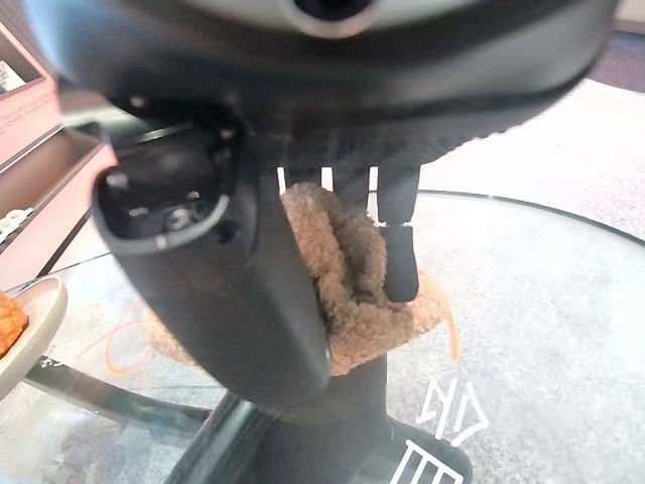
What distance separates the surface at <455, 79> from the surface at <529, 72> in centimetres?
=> About 1.2 cm.
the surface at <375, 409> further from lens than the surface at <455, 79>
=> Yes.
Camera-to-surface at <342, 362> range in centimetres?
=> About 8.3 cm.
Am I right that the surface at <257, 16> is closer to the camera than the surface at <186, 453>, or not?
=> Yes.
